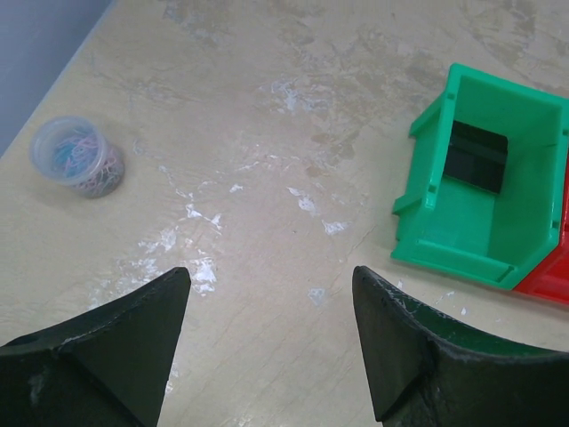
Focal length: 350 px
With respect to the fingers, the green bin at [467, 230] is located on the right.
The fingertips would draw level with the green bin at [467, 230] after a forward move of 151 mm.
